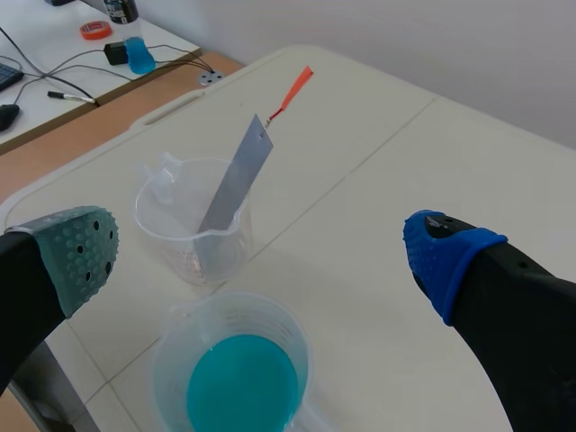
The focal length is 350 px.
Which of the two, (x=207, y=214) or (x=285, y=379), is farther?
(x=207, y=214)

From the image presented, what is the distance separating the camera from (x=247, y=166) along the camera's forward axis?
280 mm

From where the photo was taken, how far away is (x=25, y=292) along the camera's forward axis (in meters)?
0.078

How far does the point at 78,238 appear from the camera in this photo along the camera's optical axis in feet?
0.302

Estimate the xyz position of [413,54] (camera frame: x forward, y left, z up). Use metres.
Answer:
(0.639, -0.220, 0.293)

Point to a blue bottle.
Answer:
[134, 50]

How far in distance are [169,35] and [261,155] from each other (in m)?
1.048

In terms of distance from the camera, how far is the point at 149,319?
312 mm

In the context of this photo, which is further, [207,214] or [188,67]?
[188,67]

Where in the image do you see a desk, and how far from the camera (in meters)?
[54, 90], 0.921 meters

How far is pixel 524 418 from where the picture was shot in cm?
7.0

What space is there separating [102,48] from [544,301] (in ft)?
4.217

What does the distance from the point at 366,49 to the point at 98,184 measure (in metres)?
0.558

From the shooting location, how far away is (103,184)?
1.360ft

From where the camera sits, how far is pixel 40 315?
83 millimetres

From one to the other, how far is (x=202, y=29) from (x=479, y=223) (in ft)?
3.189

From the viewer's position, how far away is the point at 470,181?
1.330ft

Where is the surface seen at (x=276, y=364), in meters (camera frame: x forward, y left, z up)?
(0.262, 0.012, -0.112)

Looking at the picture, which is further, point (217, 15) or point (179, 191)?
point (217, 15)
